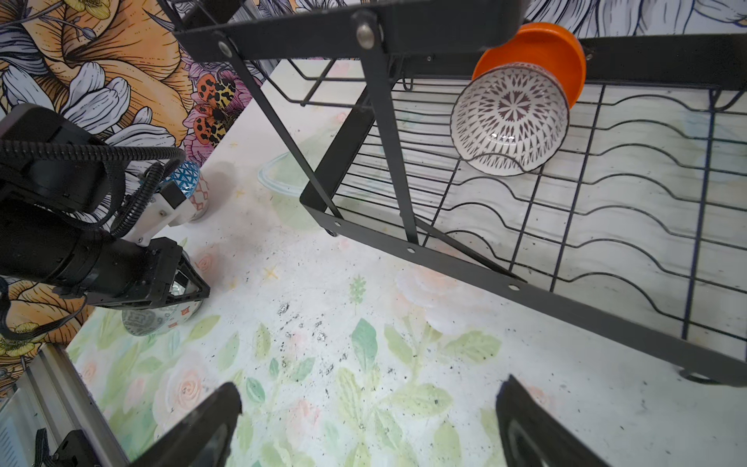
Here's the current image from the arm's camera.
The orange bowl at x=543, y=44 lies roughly fourteen inches from the fingertips.
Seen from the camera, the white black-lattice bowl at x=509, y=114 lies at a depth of twelve inches.
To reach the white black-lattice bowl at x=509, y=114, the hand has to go right.
